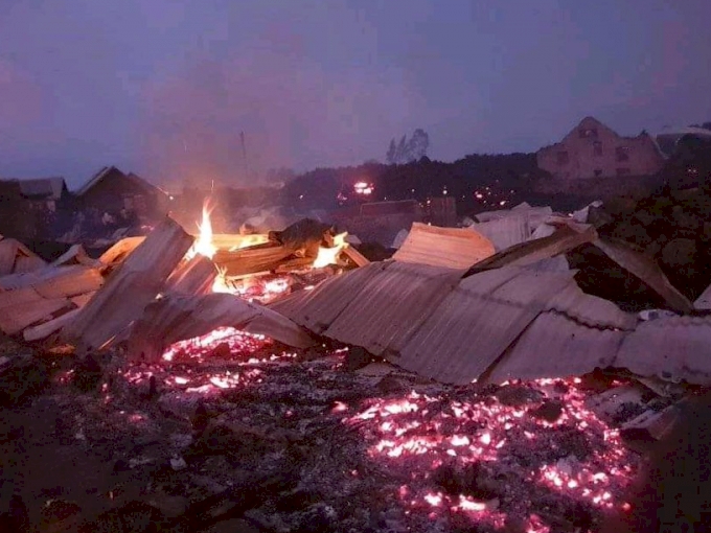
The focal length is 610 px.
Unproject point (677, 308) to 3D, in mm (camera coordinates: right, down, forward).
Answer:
(3053, 402, 5809)

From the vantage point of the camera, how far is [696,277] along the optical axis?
666 centimetres

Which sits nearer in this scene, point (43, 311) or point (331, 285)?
point (331, 285)

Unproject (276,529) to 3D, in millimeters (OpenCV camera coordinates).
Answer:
(-490, 1634, 3818)

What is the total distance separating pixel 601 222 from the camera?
8006 mm

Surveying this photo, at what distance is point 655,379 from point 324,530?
116 inches

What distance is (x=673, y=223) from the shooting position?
7288 millimetres

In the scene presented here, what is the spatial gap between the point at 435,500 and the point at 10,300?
842 centimetres

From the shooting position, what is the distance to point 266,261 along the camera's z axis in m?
11.0

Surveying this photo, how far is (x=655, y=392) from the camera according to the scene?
4.96 m

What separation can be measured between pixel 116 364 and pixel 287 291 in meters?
3.62

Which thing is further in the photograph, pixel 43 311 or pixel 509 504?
pixel 43 311

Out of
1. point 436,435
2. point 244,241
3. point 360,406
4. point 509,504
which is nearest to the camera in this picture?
point 509,504

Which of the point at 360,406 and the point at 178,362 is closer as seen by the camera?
the point at 360,406

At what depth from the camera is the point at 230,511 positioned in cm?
404

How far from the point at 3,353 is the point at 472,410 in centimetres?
677

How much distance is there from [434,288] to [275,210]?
78.9ft

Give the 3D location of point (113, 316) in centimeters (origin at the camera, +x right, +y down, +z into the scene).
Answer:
(-309, 63, 784)

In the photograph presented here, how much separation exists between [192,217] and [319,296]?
77.7 feet

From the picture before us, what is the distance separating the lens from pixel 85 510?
167 inches

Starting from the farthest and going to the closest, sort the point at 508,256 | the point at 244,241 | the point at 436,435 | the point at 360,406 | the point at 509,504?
the point at 244,241 > the point at 508,256 > the point at 360,406 > the point at 436,435 > the point at 509,504

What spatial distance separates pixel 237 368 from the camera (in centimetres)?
702

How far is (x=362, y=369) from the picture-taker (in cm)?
655
